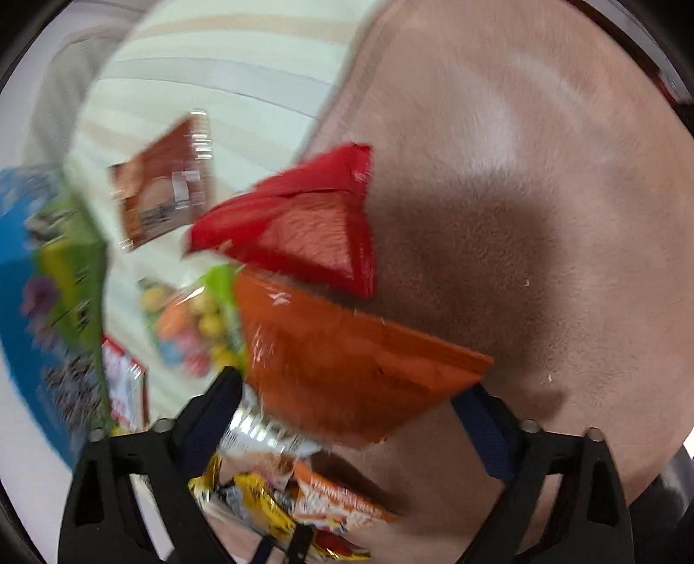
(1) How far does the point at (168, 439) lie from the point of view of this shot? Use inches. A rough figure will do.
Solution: 2 inches
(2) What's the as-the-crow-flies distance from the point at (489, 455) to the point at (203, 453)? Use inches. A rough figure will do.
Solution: 4 inches
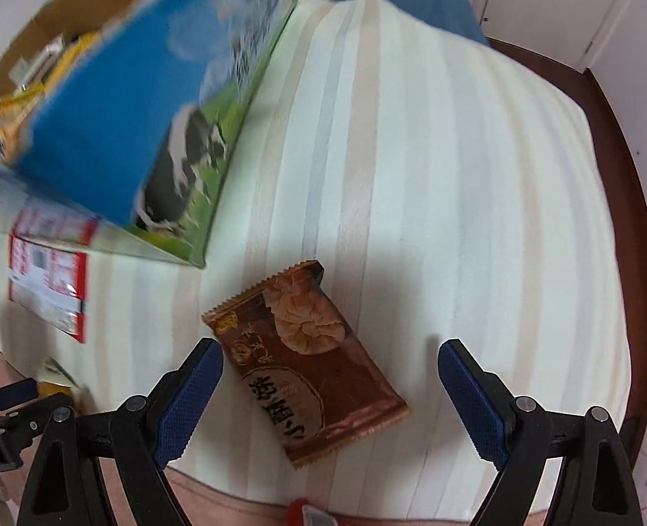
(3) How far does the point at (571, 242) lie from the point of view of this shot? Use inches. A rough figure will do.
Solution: 5 inches
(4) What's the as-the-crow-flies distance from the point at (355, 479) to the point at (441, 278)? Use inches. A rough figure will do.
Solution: 5 inches
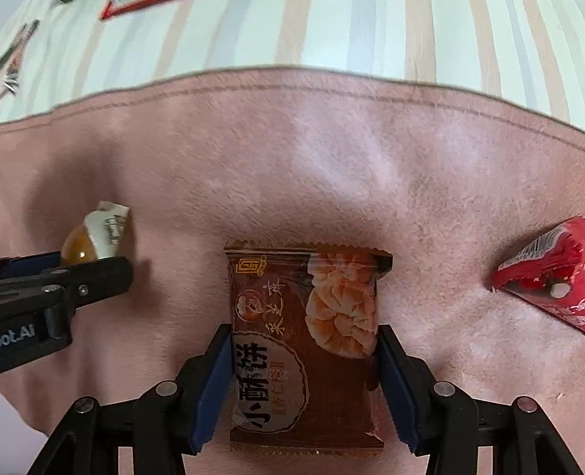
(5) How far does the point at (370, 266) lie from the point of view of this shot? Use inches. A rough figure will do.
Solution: 4 inches
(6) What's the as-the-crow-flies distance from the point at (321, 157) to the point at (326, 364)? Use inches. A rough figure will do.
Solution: 4 inches
